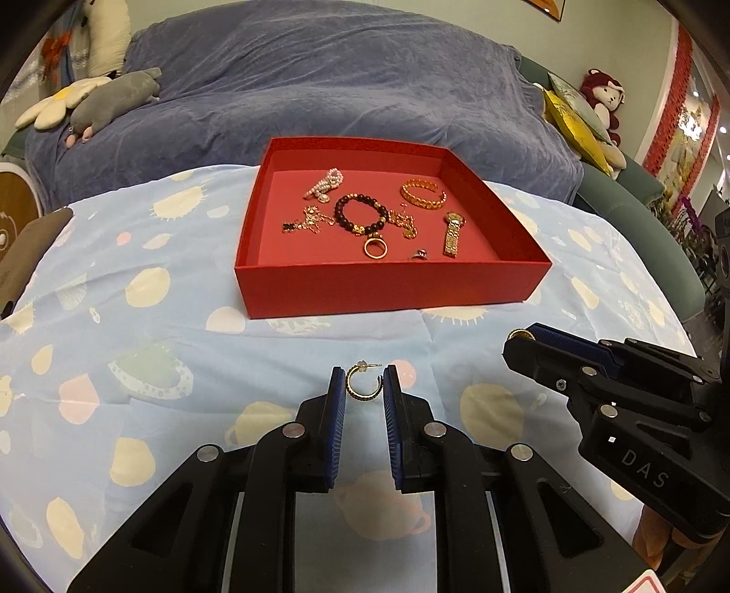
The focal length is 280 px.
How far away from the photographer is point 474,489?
5.4 centimetres

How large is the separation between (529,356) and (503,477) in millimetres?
73

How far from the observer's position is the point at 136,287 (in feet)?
0.594

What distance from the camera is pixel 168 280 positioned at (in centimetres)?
19.3

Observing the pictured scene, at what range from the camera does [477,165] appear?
0.788 meters

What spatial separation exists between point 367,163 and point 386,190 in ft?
0.183

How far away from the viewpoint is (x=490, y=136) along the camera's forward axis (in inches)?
29.69

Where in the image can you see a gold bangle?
[423,193]

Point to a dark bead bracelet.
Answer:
(361,211)

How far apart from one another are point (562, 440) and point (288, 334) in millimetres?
215

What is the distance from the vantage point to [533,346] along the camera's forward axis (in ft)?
0.383

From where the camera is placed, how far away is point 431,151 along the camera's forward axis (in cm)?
34.1

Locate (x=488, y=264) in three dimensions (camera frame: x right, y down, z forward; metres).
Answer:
(0.086, -0.030, 0.185)

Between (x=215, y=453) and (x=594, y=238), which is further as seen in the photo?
(x=594, y=238)

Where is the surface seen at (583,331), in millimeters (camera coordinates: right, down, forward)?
(225, 26, 230)

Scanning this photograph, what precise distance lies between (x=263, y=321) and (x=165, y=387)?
0.269 feet

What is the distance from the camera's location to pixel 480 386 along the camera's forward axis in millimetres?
179

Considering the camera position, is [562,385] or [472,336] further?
[472,336]

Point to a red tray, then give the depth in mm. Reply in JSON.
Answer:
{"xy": [393, 288], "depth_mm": 187}

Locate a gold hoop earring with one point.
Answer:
(362,384)

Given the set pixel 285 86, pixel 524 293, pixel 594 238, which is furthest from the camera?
pixel 285 86
